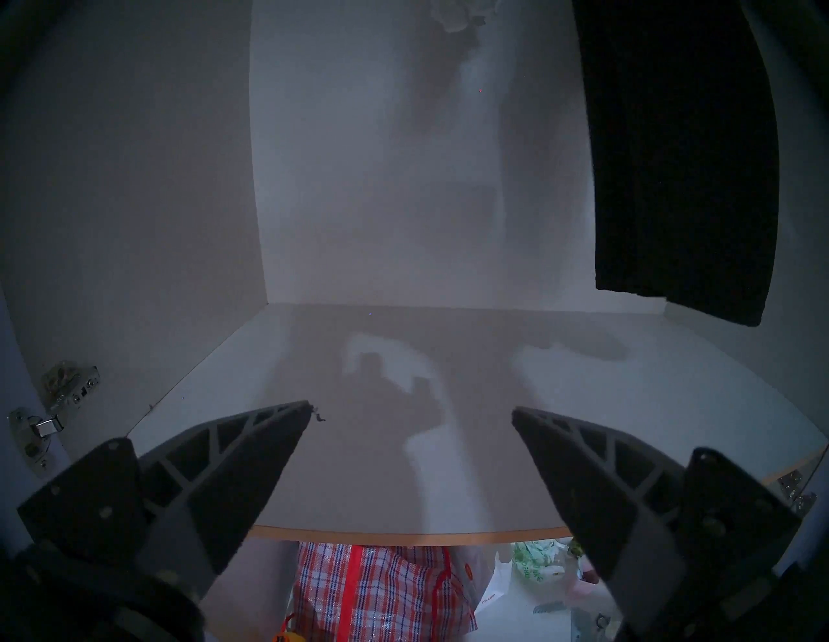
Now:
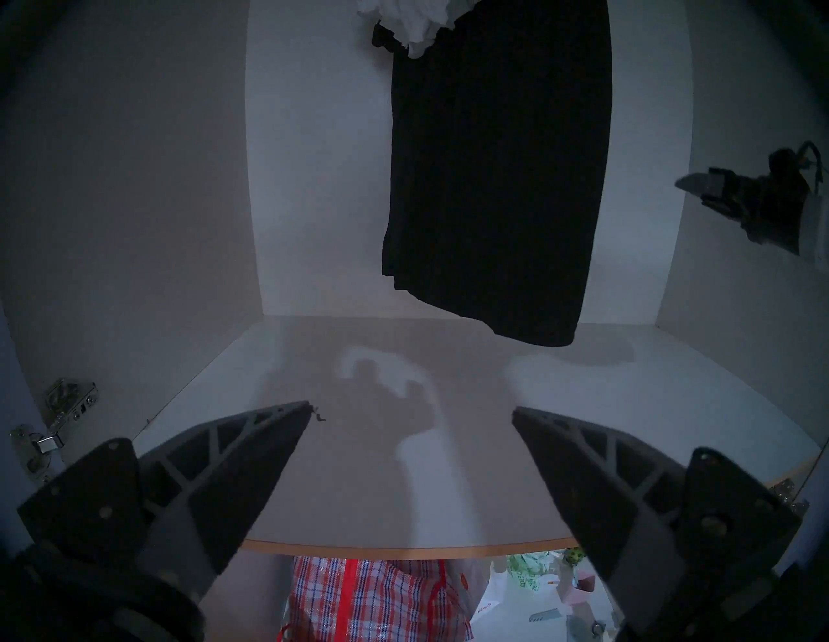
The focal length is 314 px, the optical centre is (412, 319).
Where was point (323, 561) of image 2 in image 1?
[328, 549]
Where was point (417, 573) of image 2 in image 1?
[421, 563]
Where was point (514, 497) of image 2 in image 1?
[521, 485]
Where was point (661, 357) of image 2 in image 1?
[670, 348]
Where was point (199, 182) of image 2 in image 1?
[204, 168]
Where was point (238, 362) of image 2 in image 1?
[243, 350]
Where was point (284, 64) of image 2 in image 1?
[290, 51]
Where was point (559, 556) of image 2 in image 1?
[563, 547]
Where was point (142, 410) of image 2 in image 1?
[147, 397]
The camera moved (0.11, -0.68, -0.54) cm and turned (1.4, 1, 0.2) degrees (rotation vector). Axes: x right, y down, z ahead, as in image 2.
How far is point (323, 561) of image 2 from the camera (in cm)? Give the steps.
Match in image 1: (328, 549)
Lens distortion: too large to triangulate
Depth by eye ≈ 71.5 cm
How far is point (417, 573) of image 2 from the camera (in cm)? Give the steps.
Match in image 1: (421, 563)
Lens distortion: too large to triangulate
Depth by eye ≈ 69.4 cm
